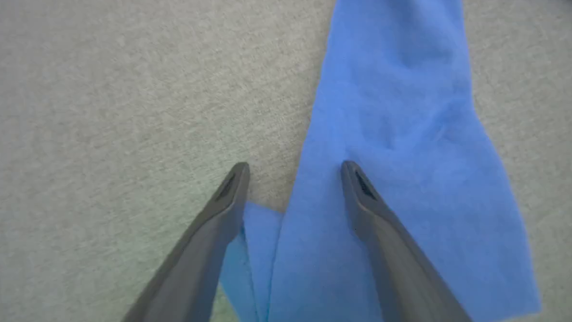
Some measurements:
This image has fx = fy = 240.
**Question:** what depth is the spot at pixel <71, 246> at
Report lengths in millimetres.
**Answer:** 111 millimetres

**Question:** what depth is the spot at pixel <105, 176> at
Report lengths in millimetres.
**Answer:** 115 millimetres

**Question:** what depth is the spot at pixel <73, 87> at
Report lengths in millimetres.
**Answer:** 124 millimetres

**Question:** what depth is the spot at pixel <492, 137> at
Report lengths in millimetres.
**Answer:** 106 millimetres

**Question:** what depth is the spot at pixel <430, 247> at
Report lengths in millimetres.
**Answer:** 100 millimetres

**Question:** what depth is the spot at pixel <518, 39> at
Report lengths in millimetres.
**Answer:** 110 millimetres

